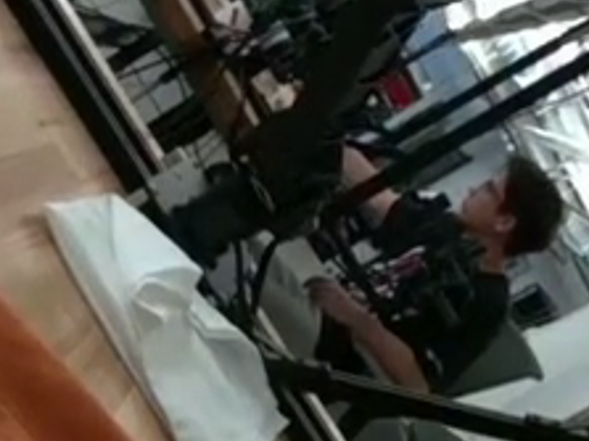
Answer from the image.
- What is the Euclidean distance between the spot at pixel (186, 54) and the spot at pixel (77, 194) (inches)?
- 53.9 inches
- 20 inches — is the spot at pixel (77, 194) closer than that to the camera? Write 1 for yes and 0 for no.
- 0
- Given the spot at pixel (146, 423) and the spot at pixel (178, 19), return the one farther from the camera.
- the spot at pixel (178, 19)
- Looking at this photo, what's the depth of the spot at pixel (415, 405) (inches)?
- 32.0 inches
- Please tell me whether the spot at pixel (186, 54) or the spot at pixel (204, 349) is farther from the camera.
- the spot at pixel (186, 54)
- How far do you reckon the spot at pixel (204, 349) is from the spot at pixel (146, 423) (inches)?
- 5.6 inches
